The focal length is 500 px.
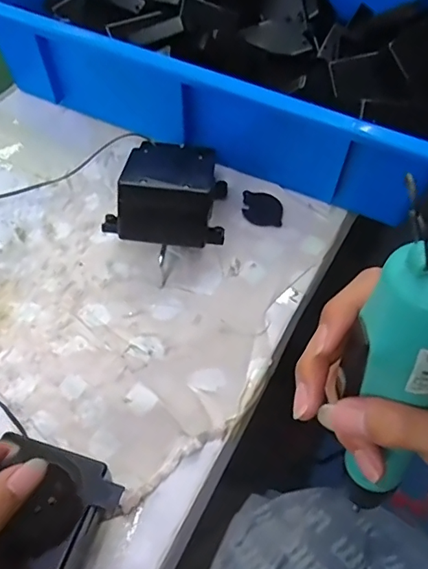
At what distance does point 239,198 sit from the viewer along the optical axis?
40.6cm

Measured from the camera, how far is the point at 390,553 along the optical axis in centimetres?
38.5

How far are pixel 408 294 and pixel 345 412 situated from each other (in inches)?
2.56

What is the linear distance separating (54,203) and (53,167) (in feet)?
0.130

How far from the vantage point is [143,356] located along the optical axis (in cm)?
32.4

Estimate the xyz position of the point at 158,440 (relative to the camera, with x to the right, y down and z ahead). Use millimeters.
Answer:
(-33, 94, 301)

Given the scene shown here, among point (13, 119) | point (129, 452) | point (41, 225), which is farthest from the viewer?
point (13, 119)

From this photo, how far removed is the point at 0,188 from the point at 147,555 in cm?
29.9

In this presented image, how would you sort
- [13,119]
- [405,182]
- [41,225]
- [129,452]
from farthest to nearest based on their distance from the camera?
[13,119], [41,225], [405,182], [129,452]

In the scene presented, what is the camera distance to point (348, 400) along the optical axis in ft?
0.680

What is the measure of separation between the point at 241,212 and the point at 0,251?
7.30 inches

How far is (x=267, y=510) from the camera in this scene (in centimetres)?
41.5

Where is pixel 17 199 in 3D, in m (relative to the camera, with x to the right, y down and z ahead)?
(-0.160, -0.069, 0.406)

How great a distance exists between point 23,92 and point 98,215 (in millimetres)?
176

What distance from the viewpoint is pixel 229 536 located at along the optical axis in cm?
38.9

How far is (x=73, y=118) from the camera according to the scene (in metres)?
0.457

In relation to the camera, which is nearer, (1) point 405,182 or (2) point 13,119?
(1) point 405,182

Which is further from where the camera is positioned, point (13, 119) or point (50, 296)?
point (13, 119)

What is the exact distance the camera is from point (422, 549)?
393 millimetres

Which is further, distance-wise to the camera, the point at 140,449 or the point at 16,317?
the point at 16,317

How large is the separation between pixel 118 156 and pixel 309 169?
0.169 meters

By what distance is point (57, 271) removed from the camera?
0.366 meters

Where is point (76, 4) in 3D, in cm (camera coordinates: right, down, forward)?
(-11.8, -24.1, 42.7)
